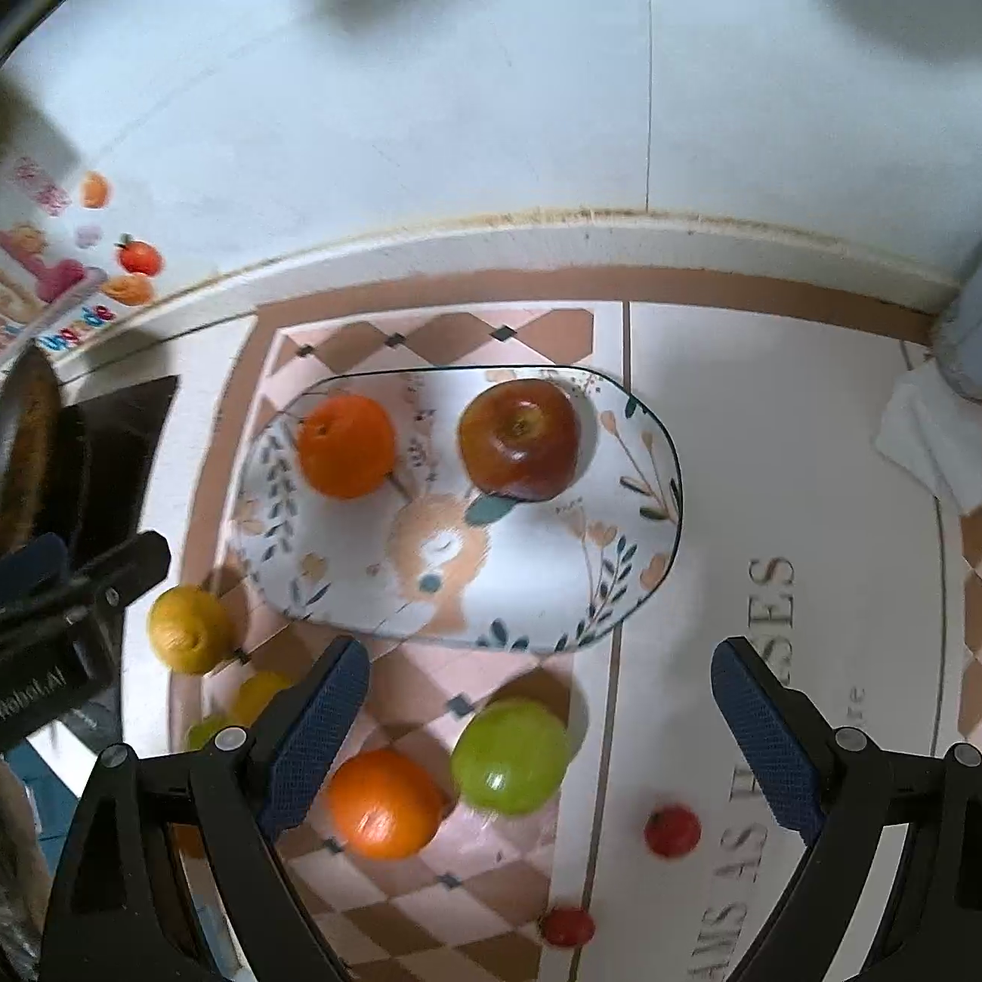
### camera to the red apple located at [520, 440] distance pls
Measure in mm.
Approximately 214 millimeters.

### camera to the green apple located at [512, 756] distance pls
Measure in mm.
Approximately 193 millimeters.

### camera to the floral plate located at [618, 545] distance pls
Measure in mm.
Approximately 247 millimeters.

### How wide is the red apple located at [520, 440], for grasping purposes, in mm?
Best guess: 59 millimeters.

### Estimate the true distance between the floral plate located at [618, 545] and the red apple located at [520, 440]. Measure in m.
Around 0.079 meters.

